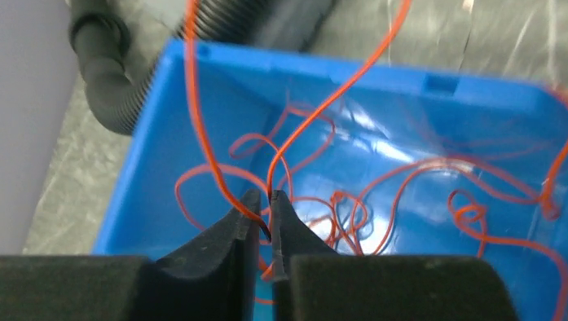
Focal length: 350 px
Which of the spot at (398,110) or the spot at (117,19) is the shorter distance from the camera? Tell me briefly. Should be the spot at (398,110).
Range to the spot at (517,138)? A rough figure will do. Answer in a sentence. It's roughly 15 centimeters from the lens.
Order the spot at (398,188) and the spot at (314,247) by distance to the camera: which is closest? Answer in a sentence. The spot at (314,247) is nearer.
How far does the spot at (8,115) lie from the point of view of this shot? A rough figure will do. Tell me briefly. 48 centimeters from the camera.
